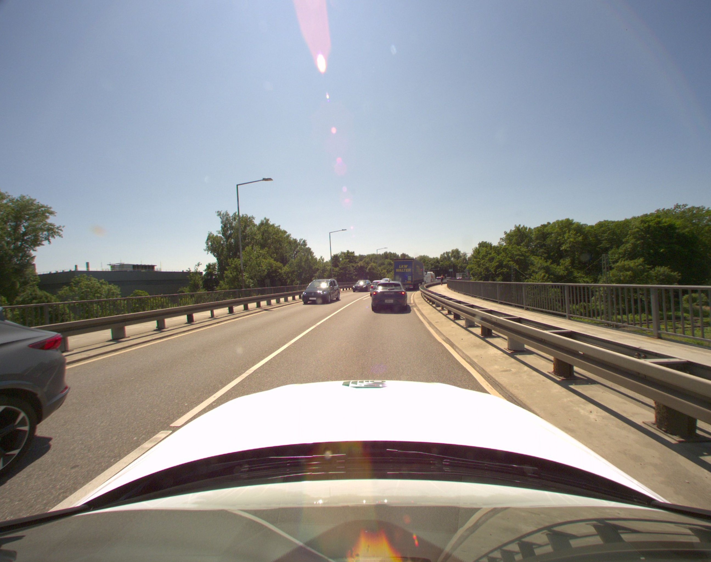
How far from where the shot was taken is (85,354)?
2.80 m

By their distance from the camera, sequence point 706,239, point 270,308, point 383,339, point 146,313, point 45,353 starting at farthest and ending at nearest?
point 706,239, point 270,308, point 146,313, point 383,339, point 45,353

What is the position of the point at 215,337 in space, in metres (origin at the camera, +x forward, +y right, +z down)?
(7.63, -4.16, 1.66)

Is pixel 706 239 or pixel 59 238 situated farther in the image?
pixel 59 238

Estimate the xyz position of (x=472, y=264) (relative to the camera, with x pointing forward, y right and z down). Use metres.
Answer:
(74.99, 31.63, -4.05)

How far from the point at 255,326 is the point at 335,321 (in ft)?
9.32

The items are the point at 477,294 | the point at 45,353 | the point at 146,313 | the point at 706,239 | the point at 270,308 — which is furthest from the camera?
the point at 706,239

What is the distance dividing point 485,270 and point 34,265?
382ft

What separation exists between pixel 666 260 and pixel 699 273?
227 inches

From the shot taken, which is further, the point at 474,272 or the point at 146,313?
the point at 474,272

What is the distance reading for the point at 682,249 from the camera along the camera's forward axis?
58.5 m

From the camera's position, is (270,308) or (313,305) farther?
(313,305)

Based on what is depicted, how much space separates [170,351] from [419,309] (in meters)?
9.95

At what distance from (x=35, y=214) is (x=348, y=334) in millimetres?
104365

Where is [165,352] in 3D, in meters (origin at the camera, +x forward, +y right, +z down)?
(6.12, -4.48, 1.66)

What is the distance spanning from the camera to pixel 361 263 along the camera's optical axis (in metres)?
62.5

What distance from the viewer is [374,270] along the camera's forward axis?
6579cm

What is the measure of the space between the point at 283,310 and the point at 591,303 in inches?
486

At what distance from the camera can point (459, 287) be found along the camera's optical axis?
2089cm

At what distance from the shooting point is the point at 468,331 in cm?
691

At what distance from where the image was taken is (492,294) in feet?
42.5

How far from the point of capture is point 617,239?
7015 cm

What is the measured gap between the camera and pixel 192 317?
986cm
